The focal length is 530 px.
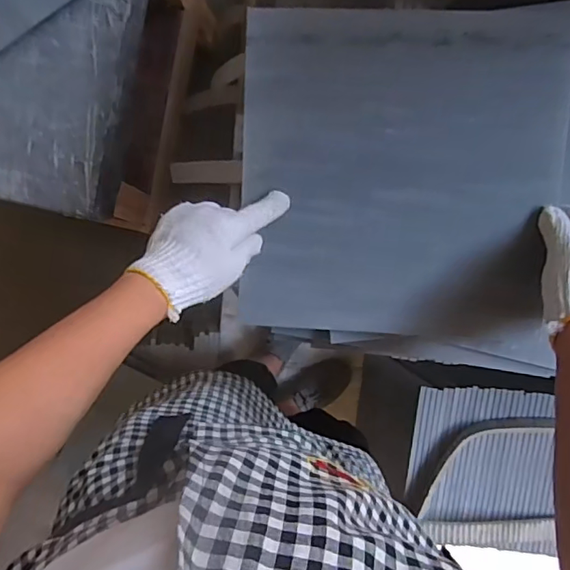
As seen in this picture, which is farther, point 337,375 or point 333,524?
point 337,375

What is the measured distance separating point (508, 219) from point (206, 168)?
637 mm

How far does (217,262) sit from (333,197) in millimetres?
143

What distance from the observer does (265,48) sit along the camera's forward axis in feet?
1.665

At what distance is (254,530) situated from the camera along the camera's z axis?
196 mm

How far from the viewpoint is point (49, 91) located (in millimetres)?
790

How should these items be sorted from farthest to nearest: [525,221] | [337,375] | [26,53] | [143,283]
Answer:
[337,375] > [26,53] > [525,221] > [143,283]

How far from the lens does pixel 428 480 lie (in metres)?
0.912

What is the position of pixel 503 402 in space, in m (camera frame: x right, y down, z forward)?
(0.382, 0.208, 0.908)

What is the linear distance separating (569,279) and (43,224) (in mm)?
1154

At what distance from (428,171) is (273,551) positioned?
41.1 cm

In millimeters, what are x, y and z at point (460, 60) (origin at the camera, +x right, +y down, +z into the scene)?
(162, -206, 498)

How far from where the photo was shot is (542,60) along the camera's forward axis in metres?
0.493

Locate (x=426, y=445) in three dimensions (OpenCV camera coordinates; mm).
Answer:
(254, 292, 932)

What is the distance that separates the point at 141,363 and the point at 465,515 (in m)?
0.688

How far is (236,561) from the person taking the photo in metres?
0.181

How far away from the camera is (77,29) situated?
0.779 meters

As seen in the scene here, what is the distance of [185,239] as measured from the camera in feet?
1.508

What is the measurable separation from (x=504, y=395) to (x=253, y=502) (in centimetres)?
80.5

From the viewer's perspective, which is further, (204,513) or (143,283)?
(143,283)

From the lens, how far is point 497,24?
1.635 ft

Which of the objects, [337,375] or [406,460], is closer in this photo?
[406,460]

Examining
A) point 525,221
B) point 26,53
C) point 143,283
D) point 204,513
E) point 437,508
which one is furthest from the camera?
point 437,508
